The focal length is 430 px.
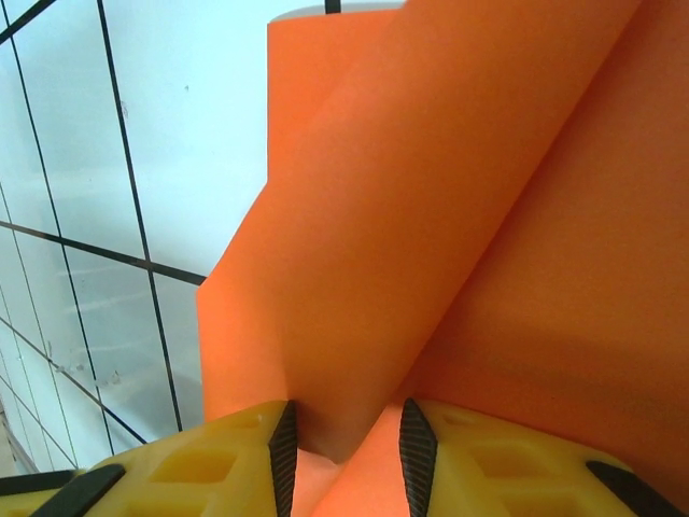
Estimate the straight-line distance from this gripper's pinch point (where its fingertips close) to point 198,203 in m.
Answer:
0.08

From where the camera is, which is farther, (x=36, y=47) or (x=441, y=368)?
(x=36, y=47)

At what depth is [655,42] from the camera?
0.05 m

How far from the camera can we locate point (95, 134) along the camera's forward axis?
6.44 inches

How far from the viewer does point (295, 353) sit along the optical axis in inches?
3.68

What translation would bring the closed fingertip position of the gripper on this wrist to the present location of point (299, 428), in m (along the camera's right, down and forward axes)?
(-0.012, 0.004, 0.005)

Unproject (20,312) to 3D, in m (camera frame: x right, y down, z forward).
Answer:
(-0.259, 0.040, 0.338)

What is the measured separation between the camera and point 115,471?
0.205 ft

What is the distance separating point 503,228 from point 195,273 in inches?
4.02

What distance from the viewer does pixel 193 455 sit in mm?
70

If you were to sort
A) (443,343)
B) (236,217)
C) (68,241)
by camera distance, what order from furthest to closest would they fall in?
(68,241), (236,217), (443,343)

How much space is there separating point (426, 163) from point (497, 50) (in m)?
0.02

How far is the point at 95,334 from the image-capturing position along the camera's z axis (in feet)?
0.74

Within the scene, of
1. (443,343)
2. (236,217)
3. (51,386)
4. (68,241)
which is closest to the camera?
(443,343)

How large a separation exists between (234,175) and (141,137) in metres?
0.05

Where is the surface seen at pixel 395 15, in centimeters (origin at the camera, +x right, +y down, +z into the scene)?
(0.9, -4.2, 7.2)

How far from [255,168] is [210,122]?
0.069 feet

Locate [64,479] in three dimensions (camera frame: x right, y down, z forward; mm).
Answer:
(-81, 63, 122)

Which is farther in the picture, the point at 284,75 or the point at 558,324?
the point at 284,75

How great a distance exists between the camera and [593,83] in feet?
0.19

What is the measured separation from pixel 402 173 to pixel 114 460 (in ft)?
0.21

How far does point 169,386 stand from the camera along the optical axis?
17.6 cm

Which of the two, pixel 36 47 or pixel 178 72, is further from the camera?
pixel 36 47

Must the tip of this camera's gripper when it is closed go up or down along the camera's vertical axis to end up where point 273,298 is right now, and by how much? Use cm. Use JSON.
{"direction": "up", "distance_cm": 2.6}

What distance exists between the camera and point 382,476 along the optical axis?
103mm

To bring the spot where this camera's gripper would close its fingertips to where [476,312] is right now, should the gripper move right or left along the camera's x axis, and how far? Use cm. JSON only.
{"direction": "right", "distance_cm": 2.2}

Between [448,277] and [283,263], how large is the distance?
3.5 cm
